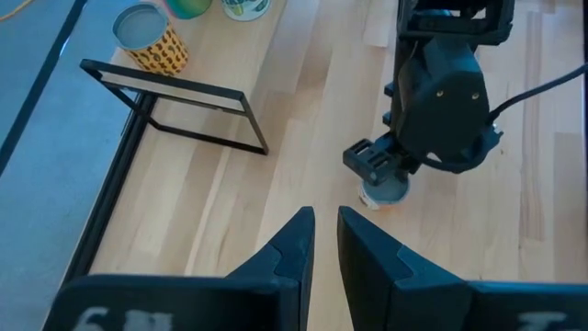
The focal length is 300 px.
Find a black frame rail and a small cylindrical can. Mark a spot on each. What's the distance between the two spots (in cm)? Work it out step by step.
Black frame rail: pixel (95, 67), depth ≈ 34.5 cm
Small cylindrical can: pixel (148, 39), depth ≈ 32.0 cm
Offset in the image plane ≈ 7.8 cm
Depth offset = 34.5 − 32.0 = 2.5 cm
Distance = √(offset in the image plane² + depth offset²) = √(7.8² + 2.5²) = 8.2 cm
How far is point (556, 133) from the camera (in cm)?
46.9
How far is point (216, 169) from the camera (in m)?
0.488
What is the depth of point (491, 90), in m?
0.496
